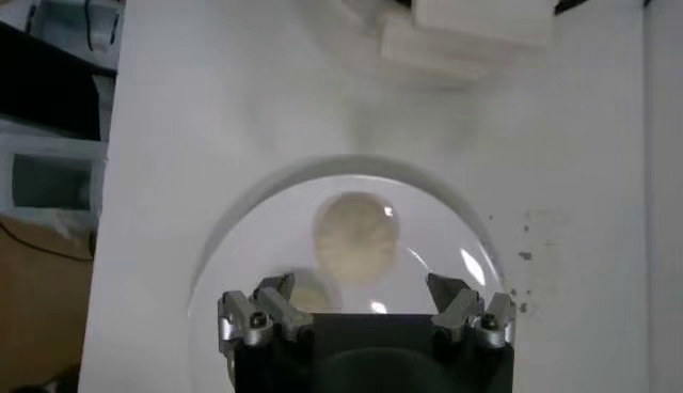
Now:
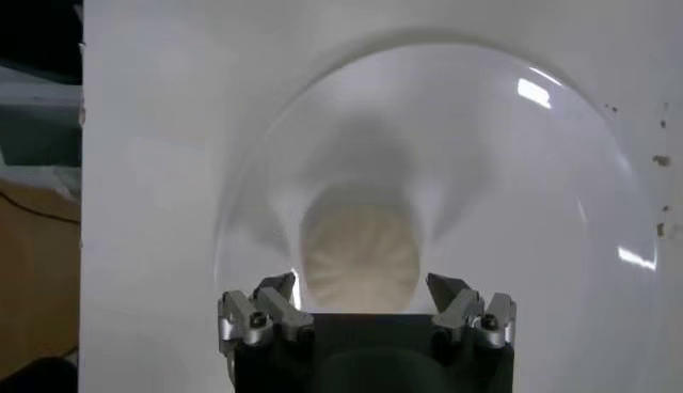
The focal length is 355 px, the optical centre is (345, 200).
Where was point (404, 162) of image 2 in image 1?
[330, 253]
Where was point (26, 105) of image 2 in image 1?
[38, 153]
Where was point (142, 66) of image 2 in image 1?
[144, 176]
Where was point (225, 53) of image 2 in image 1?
[205, 169]
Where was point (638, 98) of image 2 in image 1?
[508, 209]
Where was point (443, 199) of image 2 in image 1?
[358, 280]
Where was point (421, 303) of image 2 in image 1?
hidden
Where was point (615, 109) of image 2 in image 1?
[491, 217]
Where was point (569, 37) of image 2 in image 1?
[457, 164]
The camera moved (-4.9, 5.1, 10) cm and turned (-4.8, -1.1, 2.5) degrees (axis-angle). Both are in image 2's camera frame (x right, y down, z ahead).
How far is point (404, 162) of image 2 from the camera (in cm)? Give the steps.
Match in image 1: (330, 253)
Lens distortion: small
With the camera's turn undone = (330, 253) rotated by (4.8, 1.1, -2.5) degrees = (339, 223)
Parallax in x = 339 - 404 = -65 px
Pixels from centre = 339 - 345 = -6 px
Depth = (focal length * move right - pixels from centre * move ahead) / parallax = (355 * (-4.9) - (-6) * 10) / (-65) = (-1739.5 - (-60)) / (-65) = -1679.5 / (-65) = 25.8 cm
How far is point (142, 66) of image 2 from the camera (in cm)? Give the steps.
Match in image 1: (144, 176)
Lens distortion: small
With the camera's turn undone = (144, 176) rotated by (4.8, 1.1, -2.5) degrees = (150, 155)
Parallax in y = 155 - 66 = 89 px
Pixels from centre = 155 - 200 = -45 px
Depth = (focal length * move down - pixels from centre * move ahead) / parallax = (355 * 5.1 - (-45) * 10) / 89 = (1810.5 - (-450)) / 89 = 2260.5 / 89 = 25.4 cm
